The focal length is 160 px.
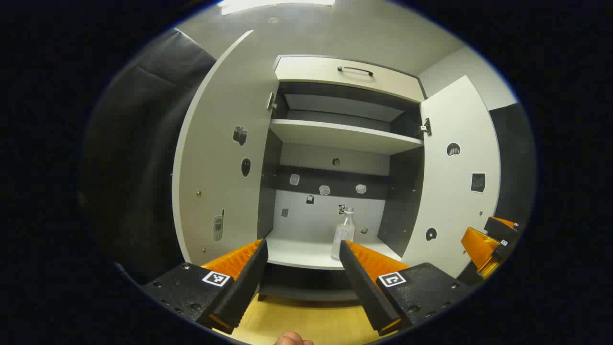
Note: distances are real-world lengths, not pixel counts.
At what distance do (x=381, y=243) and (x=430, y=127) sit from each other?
540 mm

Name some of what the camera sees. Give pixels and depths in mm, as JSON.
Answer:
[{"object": "open cabinet", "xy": [335, 139], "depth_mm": 528}]

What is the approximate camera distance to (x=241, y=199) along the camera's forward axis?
0.931 ft

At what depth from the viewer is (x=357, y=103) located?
0.518m

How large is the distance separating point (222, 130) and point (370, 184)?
0.618 m

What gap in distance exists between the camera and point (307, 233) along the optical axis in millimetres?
642

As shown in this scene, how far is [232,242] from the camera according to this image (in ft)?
0.792

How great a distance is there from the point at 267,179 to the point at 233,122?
314 millimetres

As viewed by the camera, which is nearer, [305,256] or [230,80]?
[230,80]

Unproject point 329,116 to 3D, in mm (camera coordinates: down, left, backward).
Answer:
(-308, -108, -661)

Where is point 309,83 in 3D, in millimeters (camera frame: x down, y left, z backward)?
(-329, -10, -404)

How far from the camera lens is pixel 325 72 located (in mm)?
381

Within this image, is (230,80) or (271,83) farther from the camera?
(271,83)

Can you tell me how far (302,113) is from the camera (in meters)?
0.663

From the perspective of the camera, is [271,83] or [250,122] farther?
[271,83]

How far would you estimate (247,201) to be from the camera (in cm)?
31.3

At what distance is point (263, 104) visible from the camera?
0.325 meters

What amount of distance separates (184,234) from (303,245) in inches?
18.53
